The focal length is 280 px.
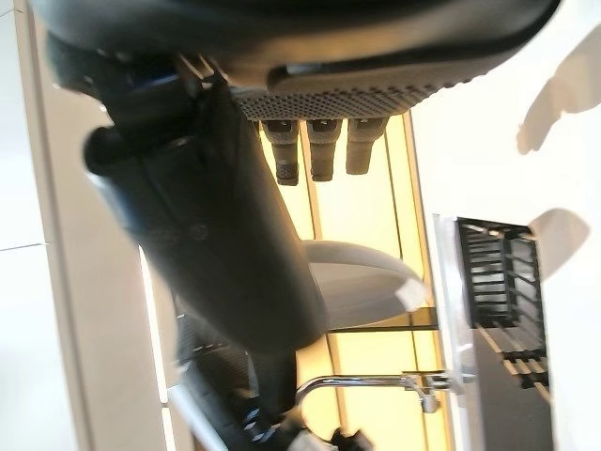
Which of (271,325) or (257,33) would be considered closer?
(257,33)

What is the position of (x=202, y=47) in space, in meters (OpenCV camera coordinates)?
(-0.017, -0.032, 0.048)

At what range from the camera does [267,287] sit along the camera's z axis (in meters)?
0.07

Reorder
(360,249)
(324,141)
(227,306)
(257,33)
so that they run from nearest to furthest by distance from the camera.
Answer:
(257,33) < (227,306) < (324,141) < (360,249)

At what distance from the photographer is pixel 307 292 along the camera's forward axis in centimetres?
7.9

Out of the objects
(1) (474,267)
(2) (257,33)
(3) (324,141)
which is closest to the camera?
(2) (257,33)

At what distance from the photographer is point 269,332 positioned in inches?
2.94

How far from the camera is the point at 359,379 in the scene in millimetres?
559

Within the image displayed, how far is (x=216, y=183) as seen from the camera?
2.22 inches

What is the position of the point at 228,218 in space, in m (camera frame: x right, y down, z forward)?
(-0.015, -0.004, 0.060)

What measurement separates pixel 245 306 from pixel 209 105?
0.04 m

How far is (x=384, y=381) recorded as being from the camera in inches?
22.13

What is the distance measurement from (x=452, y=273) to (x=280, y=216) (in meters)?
0.62

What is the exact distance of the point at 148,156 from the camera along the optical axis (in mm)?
52

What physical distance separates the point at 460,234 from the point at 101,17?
594 mm

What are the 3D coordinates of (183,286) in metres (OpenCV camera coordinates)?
(-0.027, 0.012, 0.066)

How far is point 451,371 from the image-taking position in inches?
24.18

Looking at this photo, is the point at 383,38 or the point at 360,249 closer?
the point at 383,38

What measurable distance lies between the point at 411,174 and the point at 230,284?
30.87 inches

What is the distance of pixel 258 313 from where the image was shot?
0.07 metres

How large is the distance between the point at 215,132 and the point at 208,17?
0.72 inches
